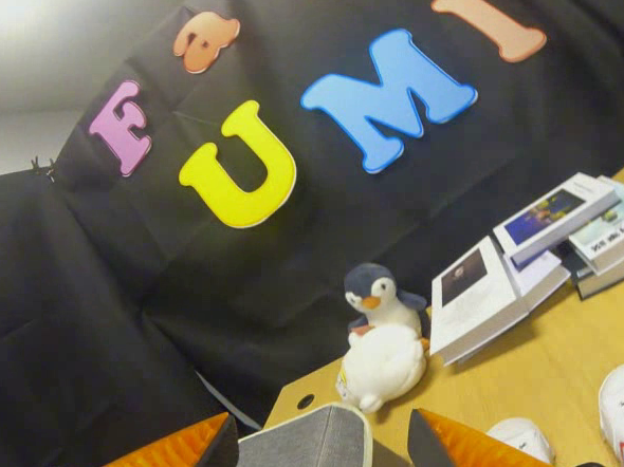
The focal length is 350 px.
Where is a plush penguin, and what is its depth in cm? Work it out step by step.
Position in the image: (389, 306)
Edge pixels: (346, 298), (425, 307)
Span in the image = √((425 − 346)² + (307 − 298)²) = 80 px
Actual span ≈ 15.5 cm
Depth = focal length × actual span / span in the image = 350 × 15.5 / 80 = 67.8 cm
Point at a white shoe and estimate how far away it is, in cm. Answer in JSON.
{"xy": [516, 430], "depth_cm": 29.5}
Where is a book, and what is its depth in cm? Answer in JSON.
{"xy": [530, 232], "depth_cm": 54.1}
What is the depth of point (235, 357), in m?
1.094
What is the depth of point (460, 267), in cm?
68.0
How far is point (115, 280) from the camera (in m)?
1.058
